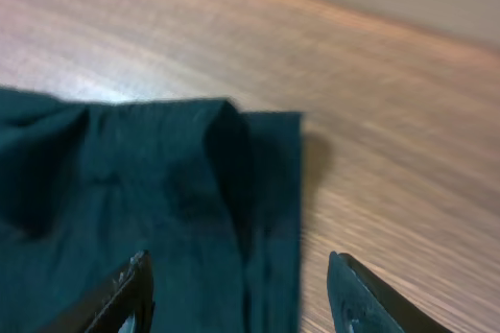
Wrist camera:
Input: Find the left/right offset of the dark cloth at (x=65, y=185) relative to the tips of the gripper. In centimeters, please.
Output: 12.8cm to the left.
Input: What distance separates the dark cloth at (x=65, y=185) from the camera? In centimeters, please.
Output: 23.3cm.
